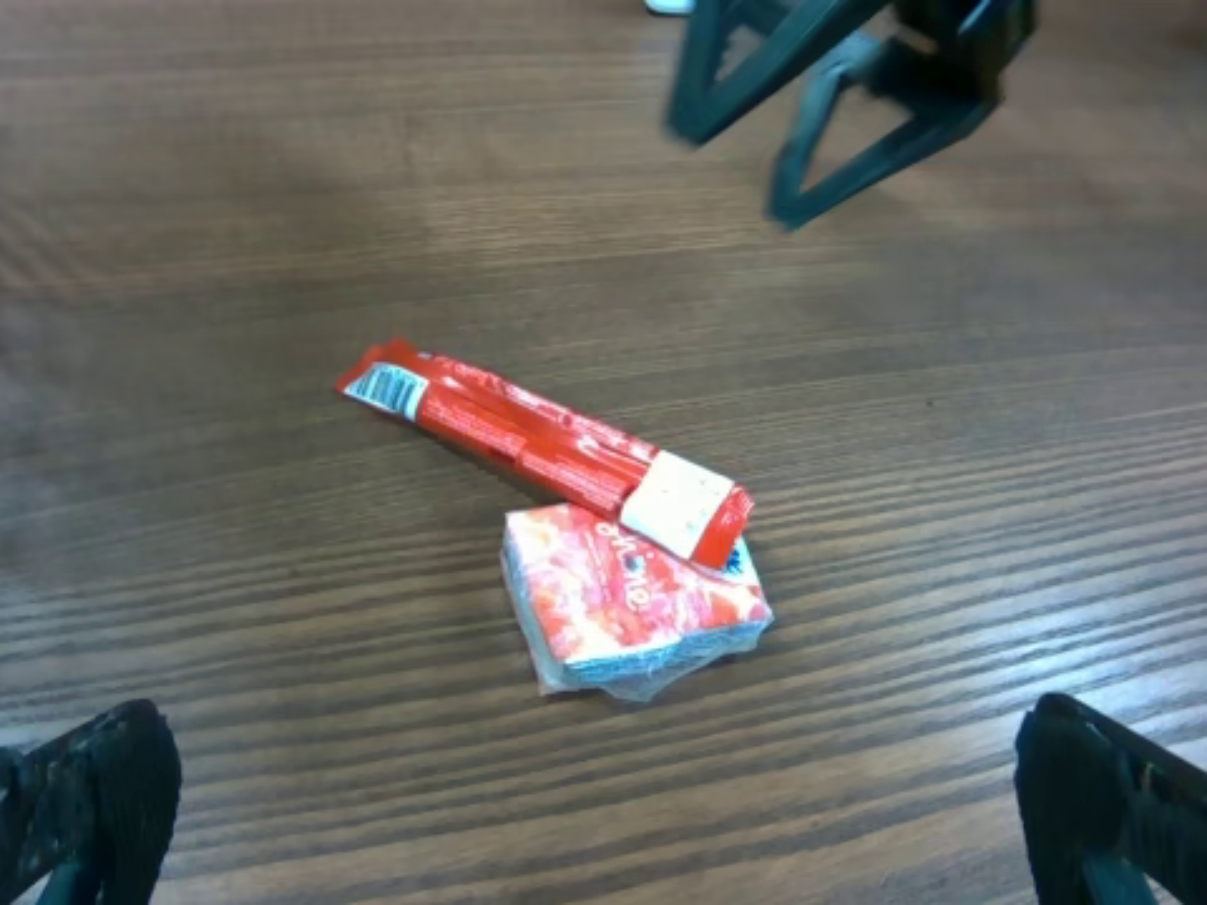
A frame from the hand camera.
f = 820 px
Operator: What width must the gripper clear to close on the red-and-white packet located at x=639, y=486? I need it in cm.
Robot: 2.5
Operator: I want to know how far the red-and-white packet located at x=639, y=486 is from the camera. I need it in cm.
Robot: 25.1
